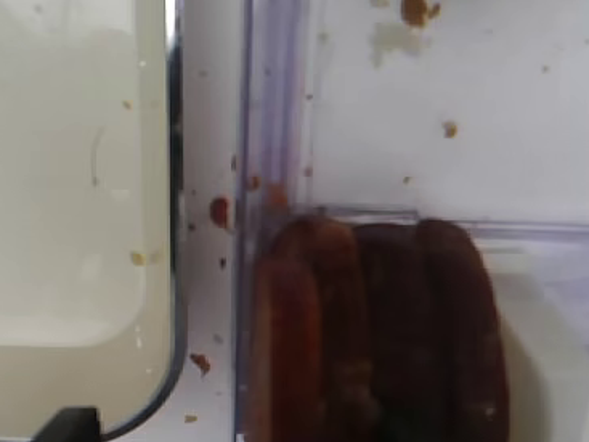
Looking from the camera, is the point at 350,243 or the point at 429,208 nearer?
the point at 350,243

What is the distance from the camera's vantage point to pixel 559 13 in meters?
0.158

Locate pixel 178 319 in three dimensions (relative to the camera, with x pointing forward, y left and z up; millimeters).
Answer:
(159, 24, -20)

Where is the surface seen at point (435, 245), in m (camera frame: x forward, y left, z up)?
(0.142, -0.025, -0.004)

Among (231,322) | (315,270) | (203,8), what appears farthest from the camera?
(231,322)

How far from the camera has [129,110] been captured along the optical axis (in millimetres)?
160

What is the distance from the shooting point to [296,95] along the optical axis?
162 mm

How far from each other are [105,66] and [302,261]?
2.30 inches

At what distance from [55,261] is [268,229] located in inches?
1.92

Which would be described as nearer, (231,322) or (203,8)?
(203,8)

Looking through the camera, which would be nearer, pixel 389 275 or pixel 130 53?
pixel 389 275

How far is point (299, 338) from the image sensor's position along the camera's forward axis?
0.119 m

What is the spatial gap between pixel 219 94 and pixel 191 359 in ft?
0.218

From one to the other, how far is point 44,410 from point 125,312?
2.8cm

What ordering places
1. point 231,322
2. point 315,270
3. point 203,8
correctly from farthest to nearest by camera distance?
1. point 231,322
2. point 203,8
3. point 315,270

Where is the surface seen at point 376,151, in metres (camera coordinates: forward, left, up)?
(0.167, -0.017, 0.014)

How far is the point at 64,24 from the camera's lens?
0.152m

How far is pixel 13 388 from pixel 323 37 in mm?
103

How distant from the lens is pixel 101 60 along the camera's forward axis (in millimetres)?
155

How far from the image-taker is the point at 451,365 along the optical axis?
128 mm

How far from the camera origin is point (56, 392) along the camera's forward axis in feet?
0.569

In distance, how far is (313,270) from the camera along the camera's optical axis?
13.2cm

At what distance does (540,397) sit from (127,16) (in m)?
0.103
